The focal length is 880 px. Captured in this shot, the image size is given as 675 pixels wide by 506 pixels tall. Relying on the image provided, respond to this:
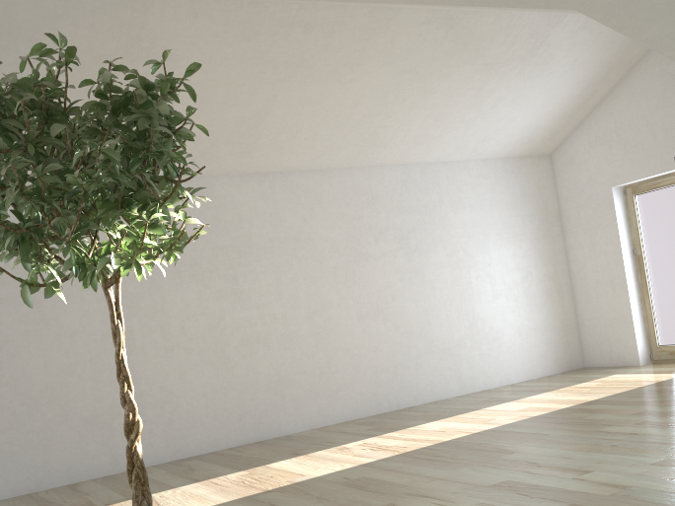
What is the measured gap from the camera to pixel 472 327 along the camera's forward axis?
10.3m

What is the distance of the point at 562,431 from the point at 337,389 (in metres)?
3.40

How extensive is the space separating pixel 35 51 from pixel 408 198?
306 inches

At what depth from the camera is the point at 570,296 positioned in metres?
11.0

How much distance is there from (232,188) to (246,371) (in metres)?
1.90

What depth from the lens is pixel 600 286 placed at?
34.7 ft

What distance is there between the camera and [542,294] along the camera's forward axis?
35.5 feet

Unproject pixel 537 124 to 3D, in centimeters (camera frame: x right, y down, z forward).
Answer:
(237, -152, 1031)

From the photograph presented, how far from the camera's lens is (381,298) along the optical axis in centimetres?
983

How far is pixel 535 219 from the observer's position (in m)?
10.9

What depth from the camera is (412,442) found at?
724 centimetres

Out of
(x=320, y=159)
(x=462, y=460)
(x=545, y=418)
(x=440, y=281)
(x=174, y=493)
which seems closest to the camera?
(x=462, y=460)

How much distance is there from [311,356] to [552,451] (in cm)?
396

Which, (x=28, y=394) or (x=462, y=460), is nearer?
(x=462, y=460)

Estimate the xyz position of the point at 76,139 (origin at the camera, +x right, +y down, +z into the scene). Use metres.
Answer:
(-0.77, -0.33, 2.70)

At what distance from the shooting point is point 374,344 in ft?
31.9

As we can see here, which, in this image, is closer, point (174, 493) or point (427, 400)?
point (174, 493)

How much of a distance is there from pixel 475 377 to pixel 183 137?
321 inches

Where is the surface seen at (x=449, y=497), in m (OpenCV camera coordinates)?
(0.65, 1.42, 4.97)

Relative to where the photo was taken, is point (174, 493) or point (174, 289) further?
point (174, 289)

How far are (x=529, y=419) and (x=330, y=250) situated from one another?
10.5ft

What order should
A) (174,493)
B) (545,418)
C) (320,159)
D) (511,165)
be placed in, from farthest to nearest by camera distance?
(511,165) > (320,159) > (545,418) > (174,493)

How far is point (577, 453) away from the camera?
5.60 meters
